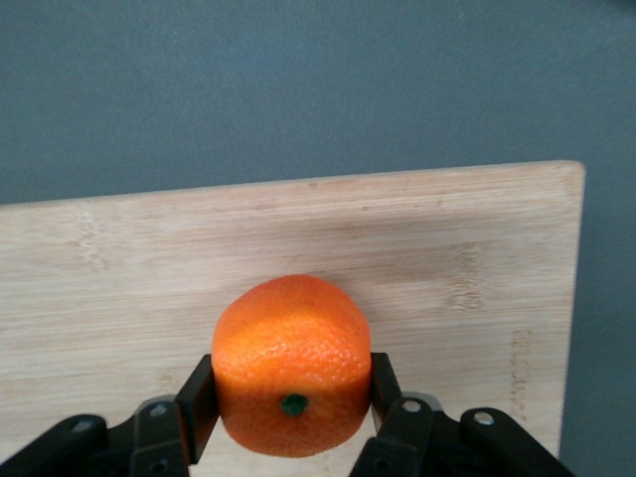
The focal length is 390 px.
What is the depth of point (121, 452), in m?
0.103
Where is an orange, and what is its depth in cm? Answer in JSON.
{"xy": [290, 378], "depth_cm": 13.1}
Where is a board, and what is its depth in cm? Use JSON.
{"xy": [447, 259], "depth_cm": 18.9}
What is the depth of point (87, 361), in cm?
20.2
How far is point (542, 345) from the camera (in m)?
0.201
